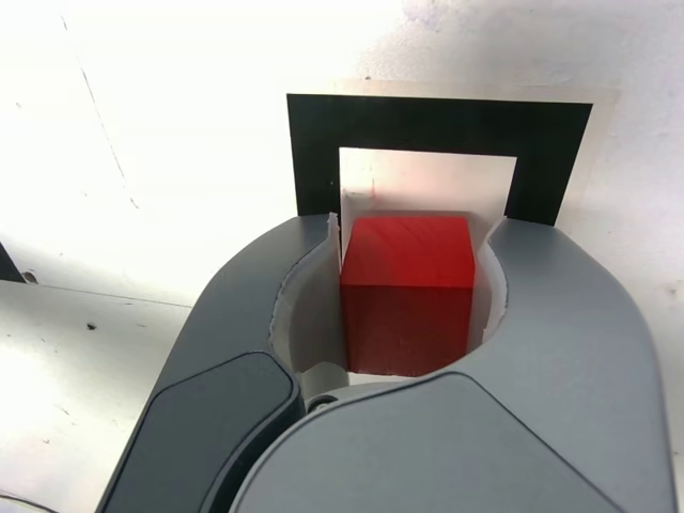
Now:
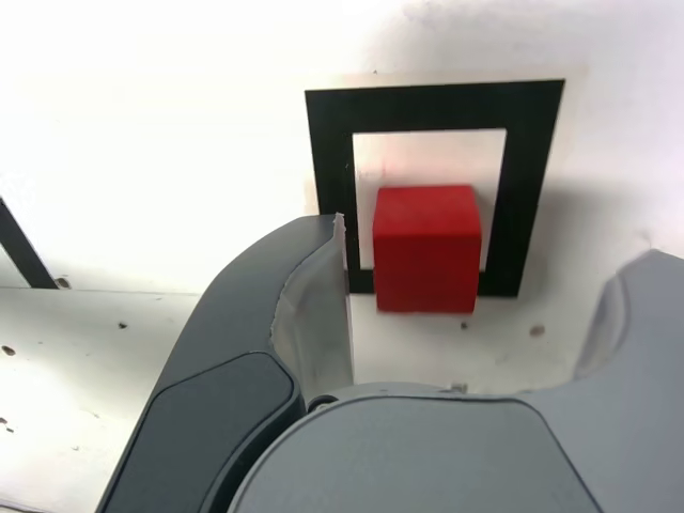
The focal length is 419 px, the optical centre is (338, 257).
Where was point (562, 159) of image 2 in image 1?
[581, 195]
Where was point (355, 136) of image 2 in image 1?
[342, 150]
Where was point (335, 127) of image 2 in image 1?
[319, 138]
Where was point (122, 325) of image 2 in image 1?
[91, 326]
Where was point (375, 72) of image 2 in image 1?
[368, 78]
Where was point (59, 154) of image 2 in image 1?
[20, 142]
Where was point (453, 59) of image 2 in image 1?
[460, 69]
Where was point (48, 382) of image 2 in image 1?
[18, 374]
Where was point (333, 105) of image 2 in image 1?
[319, 112]
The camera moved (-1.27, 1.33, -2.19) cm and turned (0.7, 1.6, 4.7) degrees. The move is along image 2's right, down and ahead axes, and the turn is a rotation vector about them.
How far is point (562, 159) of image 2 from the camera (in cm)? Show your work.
Same point in image 1: (581, 195)
Lens distortion: small
Without the rotation = (581, 195) rotated by (-0.7, -1.6, -4.7) degrees = (560, 182)
Shift in y = 182 − 159 = 23 px
Pixels from centre = 182 − 257 = -75 px
Depth = (focal length × move down − pixels from centre × move ahead) / shift = (419 × 1.33 − (-75) × (-2.19)) / 23 = (557.27 − 164.25) / 23 = 393.02 / 23 = 17.1 cm
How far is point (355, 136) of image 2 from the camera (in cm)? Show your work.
Same point in image 1: (342, 150)
Lens distortion: small
Without the rotation = (342, 150) rotated by (-0.7, -1.6, -4.7) degrees = (322, 156)
Shift in x = 322 − 355 = -33 px
Pixels from centre = 322 − 338 = -16 px
Depth = (focal length × move right − pixels from centre × move ahead) / shift = (419 × (-1.27) − (-16) × (-2.19)) / (-33) = (-532.13 − 35.04) / (-33) = -567.17 / (-33) = 17.2 cm
